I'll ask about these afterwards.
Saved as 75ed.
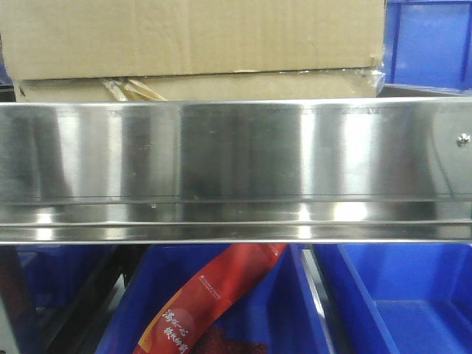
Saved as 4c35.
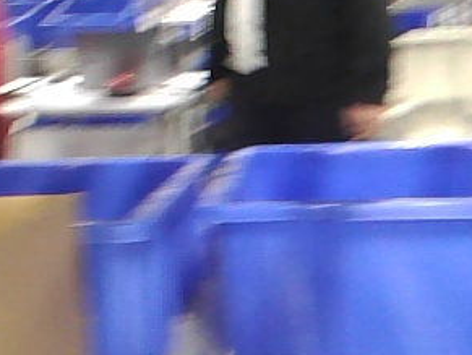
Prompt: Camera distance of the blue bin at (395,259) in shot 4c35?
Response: around 69.9 cm

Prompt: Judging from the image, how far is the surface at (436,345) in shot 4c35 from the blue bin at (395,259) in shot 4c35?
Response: around 8.6 cm

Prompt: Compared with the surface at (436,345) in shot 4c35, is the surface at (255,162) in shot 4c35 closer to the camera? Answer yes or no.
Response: no

